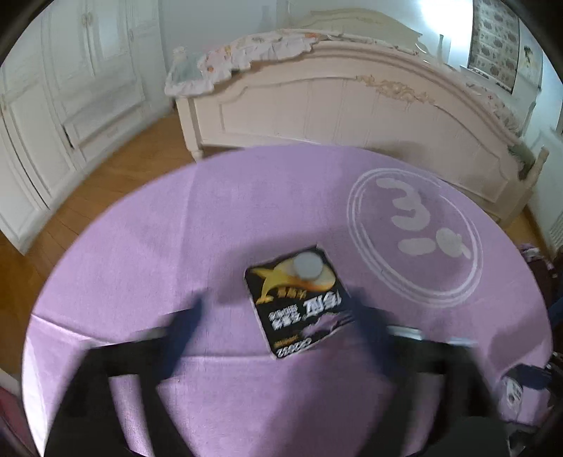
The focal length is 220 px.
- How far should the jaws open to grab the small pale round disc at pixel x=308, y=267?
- 20mm
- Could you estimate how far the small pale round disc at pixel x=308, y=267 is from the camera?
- 138mm
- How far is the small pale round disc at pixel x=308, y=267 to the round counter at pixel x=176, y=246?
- 93mm
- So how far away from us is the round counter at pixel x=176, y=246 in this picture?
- 144mm
